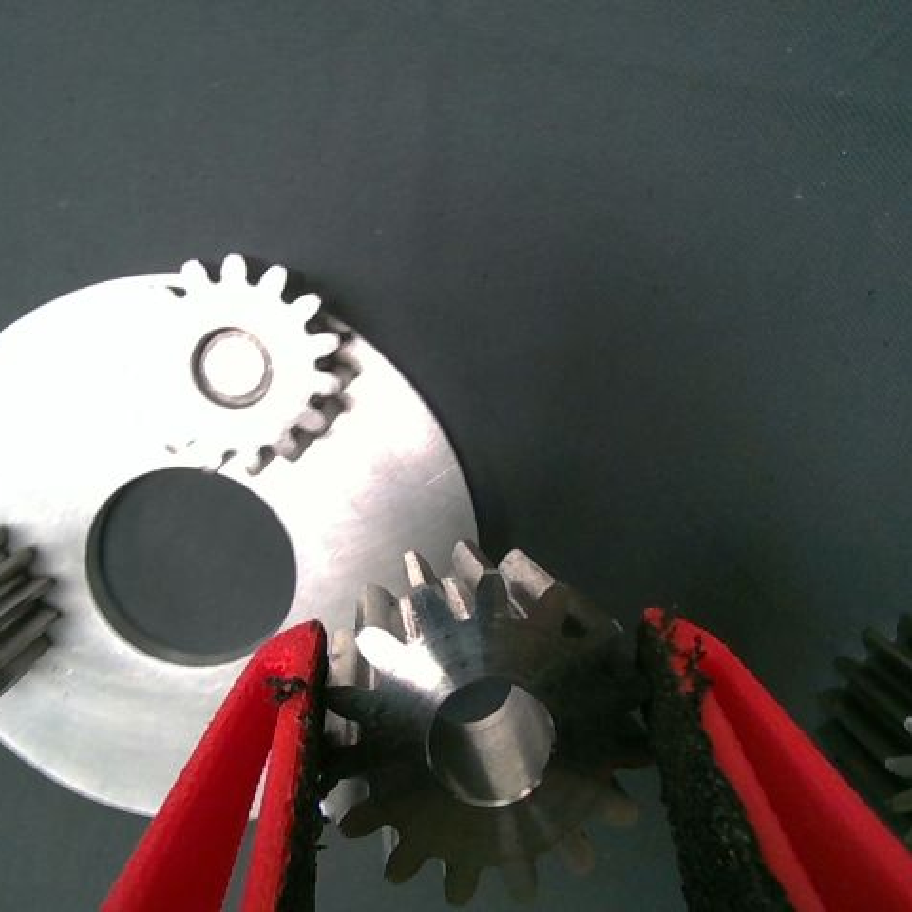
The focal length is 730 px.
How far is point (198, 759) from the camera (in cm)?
7.1
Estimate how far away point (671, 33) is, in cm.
16.5
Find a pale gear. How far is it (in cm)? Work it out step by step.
Pixel: (529, 684)
Edges: (478, 549), (498, 867)
Apparent span = √((498 − 478)² + (867 − 549)²) = 319 px
Real span ≈ 3.9 cm
Distance from the camera = focal length × real span / apparent span = 730 × 3.9 / 319 = 8.9 cm
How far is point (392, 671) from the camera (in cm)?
8.5
